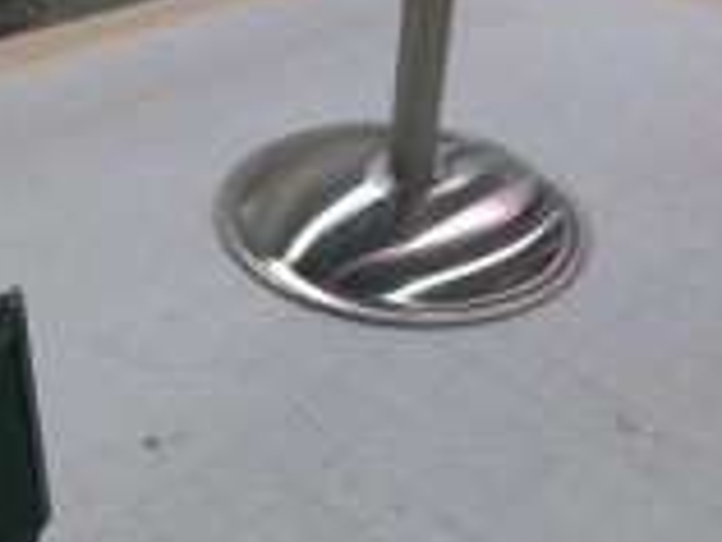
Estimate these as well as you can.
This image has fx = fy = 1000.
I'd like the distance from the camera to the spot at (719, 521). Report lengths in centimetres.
28.4 centimetres
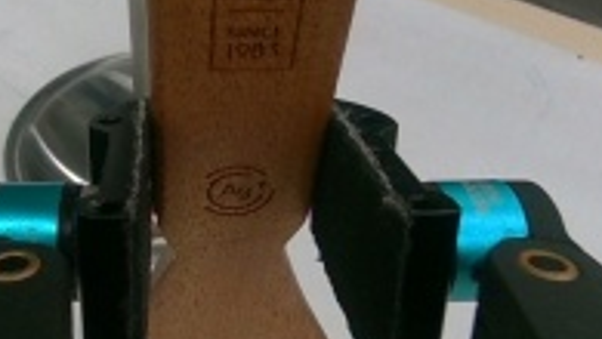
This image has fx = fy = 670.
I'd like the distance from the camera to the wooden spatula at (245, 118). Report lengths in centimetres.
8.9 centimetres
